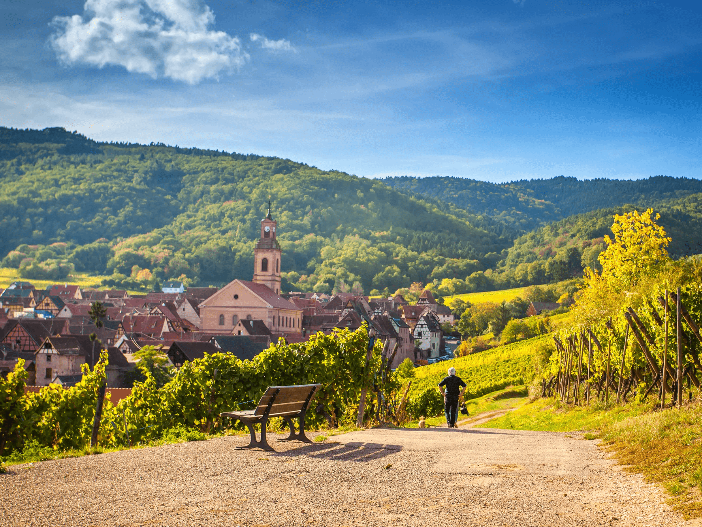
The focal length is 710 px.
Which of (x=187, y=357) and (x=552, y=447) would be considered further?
(x=187, y=357)

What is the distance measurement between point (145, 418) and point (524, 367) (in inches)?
1422

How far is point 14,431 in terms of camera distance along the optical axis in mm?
12628

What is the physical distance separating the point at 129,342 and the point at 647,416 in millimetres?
64618

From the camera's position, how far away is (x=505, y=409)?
108ft

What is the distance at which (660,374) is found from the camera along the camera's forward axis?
1673cm

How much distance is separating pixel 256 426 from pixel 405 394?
18.0ft

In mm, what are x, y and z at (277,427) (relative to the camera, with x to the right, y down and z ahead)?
(-1420, 3191, 13813)

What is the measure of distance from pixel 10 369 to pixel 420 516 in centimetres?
5381

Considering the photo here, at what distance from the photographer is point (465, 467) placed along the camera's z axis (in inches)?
354

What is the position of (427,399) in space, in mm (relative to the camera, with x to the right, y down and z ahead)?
(3400, 6055, 31953)

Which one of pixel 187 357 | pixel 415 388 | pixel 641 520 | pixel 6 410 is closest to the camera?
pixel 641 520

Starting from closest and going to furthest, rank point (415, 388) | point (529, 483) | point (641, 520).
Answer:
point (641, 520) < point (529, 483) < point (415, 388)

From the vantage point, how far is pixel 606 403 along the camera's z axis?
19474 mm

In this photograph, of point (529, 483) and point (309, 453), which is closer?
point (529, 483)

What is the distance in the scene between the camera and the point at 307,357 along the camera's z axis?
14990 mm

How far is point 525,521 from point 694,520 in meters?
1.38

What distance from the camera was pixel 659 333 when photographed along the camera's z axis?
16761mm

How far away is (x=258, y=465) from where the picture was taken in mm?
9083

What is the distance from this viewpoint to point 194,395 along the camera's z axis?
14.6 metres

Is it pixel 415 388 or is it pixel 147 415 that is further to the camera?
pixel 415 388

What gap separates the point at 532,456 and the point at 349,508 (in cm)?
415

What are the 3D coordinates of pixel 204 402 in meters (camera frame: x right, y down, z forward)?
(-3.00, 2.85, 14.53)
